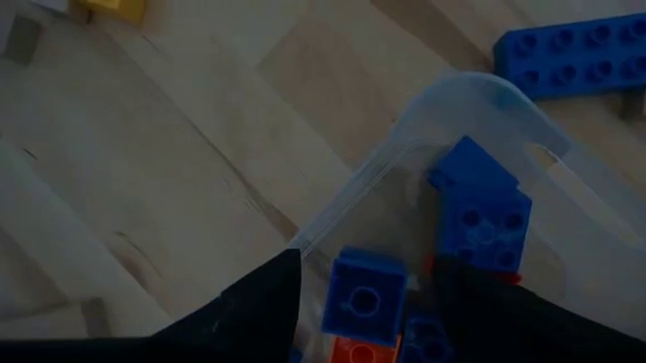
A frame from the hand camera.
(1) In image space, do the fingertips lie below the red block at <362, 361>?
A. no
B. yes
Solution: A
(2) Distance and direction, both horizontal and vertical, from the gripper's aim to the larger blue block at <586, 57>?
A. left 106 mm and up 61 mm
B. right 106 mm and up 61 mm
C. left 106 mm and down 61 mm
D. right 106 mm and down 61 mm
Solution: B
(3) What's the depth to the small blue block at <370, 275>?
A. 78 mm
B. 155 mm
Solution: B
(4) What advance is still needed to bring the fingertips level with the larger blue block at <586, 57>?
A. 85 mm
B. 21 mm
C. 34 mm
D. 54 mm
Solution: A
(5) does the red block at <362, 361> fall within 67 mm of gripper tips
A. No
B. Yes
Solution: A
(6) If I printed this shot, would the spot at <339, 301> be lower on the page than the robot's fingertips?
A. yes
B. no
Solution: A
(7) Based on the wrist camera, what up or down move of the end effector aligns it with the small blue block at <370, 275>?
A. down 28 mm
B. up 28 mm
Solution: A
